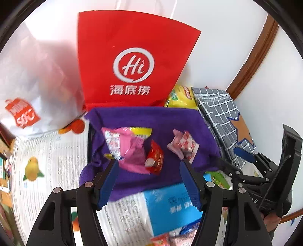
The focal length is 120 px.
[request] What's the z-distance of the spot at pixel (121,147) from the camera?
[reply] Roughly 20.8 cm from the viewpoint.
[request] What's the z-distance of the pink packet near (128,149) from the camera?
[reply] Roughly 21.0 cm from the viewpoint.
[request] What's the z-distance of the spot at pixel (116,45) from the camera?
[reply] Roughly 15.9 cm from the viewpoint.
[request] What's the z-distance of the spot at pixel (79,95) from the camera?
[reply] Roughly 27.0 cm from the viewpoint.
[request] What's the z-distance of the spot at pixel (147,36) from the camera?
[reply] Roughly 15.6 cm from the viewpoint.
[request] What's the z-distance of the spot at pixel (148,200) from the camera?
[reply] Roughly 16.7 cm from the viewpoint.
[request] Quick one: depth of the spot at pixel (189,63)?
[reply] Estimated at 35.2 cm.
